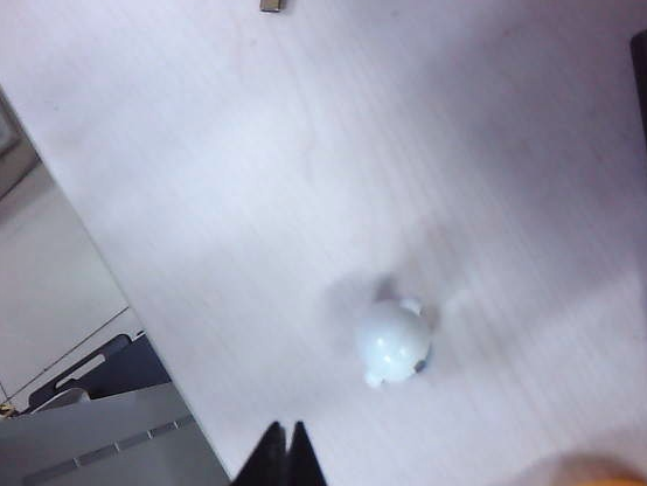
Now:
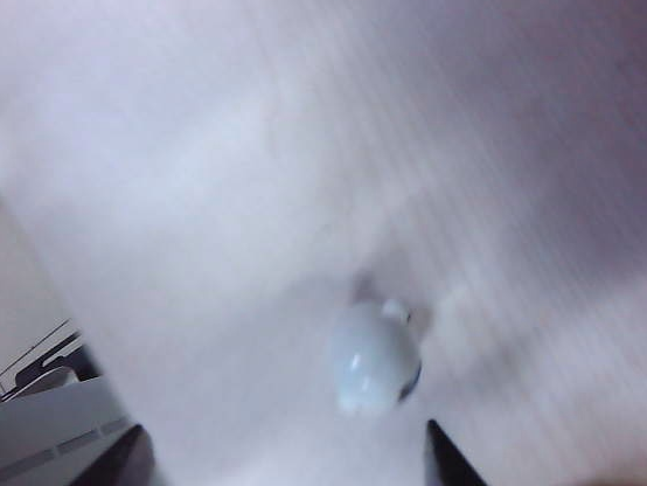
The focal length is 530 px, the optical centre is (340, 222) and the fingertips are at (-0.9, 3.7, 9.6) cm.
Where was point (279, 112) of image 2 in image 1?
[314, 148]
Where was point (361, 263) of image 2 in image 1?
[381, 270]
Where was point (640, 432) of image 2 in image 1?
[610, 411]
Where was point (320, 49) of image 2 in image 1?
[349, 97]
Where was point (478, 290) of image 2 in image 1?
[477, 294]
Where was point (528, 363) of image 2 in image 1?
[518, 354]
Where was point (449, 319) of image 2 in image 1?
[453, 316]
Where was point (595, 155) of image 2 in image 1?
[571, 185]
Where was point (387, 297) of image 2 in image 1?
[403, 296]
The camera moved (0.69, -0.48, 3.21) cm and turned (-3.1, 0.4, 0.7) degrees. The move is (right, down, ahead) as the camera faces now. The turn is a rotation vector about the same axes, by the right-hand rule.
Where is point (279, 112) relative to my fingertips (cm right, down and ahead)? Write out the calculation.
In image 1: (314, 148)
Lens distortion: small
With the camera's turn undone = (314, 148) rotated by (3.1, -0.4, -0.7) degrees = (309, 119)
Parallax in x = 309 − 279 = 30 px
Pixels from centre = 309 − 340 = -31 px
Depth = (focal length × move right − pixels from centre × move ahead) / parallax = (530 × 0.69 − (-31) × 3.21) / 30 = (365.7 − (-99.51)) / 30 = 465.21 / 30 = 15.5 cm
Right of the camera = (x − centre x) × depth / focal length = (279 − 340) × 15.5 / 530 = -1.8 cm
Down from the camera = (y − centre y) × depth / focal length = (112 − 222) × 15.5 / 530 = -3.2 cm
Offset = (right, down, depth) − fingertips = (-1.8, -3.2, 15.5) − (-0.9, 3.7, 9.6) = (-0.9, -6.9, 5.9) cm
Between the fingers? no
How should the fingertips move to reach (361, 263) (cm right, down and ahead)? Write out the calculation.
In image 1: (381, 270)
Lens distortion: small
With the camera's turn undone = (381, 270) rotated by (3.1, -0.4, -0.7) degrees = (378, 241)
Parallax in y = 241 − 263 = -22 px
Pixels from centre = 241 − 222 = 19 px
Depth = (focal length × move down − pixels from centre × move ahead) / parallax = (530 × (-0.48) − 19 × 3.21) / (-22) = (-254.4 − 60.99) / (-22) = -315.39 / (-22) = 14.3 cm
Right of the camera = (x − centre x) × depth / focal length = (361 − 340) × 14.3 / 530 = 0.6 cm
Down from the camera = (y − centre y) × depth / focal length = (263 − 222) × 14.3 / 530 = 1.1 cm
Offset = (right, down, depth) − fingertips = (0.6, 1.1, 14.3) − (-0.9, 3.7, 9.6) = (1.5, -2.6, 4.7) cm
Between the fingers? no
